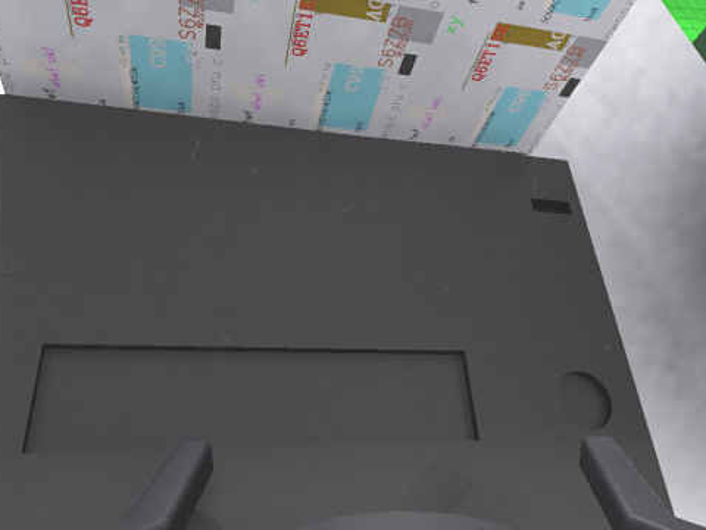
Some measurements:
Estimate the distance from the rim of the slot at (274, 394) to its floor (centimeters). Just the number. 0.3
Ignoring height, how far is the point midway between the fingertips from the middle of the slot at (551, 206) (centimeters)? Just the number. 12.4
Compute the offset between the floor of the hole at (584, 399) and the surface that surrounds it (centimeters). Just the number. 0.3
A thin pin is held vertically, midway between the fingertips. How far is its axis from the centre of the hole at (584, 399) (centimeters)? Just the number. 7.4
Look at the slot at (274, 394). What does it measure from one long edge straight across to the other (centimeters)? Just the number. 2.8
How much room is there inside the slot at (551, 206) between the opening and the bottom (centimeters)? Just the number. 0.6
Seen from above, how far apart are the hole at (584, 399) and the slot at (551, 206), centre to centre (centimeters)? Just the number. 7.7
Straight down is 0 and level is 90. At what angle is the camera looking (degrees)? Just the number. 33
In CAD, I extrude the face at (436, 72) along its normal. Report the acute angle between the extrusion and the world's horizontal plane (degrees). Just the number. 0
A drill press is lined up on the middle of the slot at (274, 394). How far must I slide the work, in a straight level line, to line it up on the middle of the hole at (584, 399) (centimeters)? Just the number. 9.8
